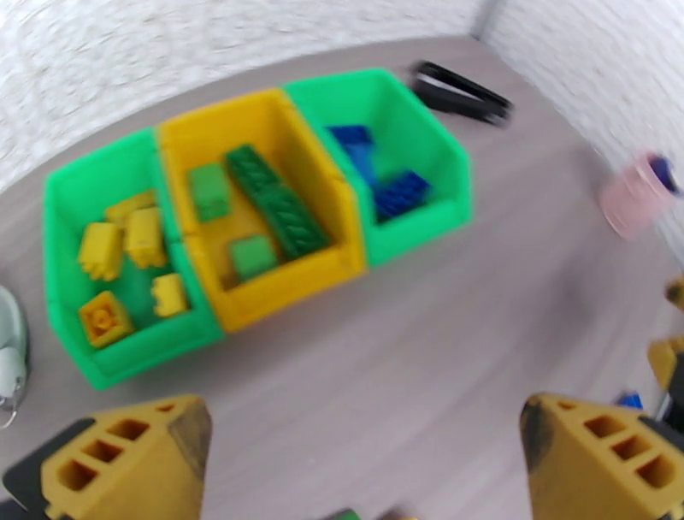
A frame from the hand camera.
<question>Seen from the camera, does reaching the short green brick located at [252, 255] from its left put the hand between the yellow brick located at [144, 248] and the short green brick located at [252, 255]?</question>
<answer>yes</answer>
<question>If the arm was aimed at the short green brick located at [252, 255] but stopped at the yellow brick located at [144, 248], on which side of its target did it miss, right or left?</question>
<answer>left</answer>
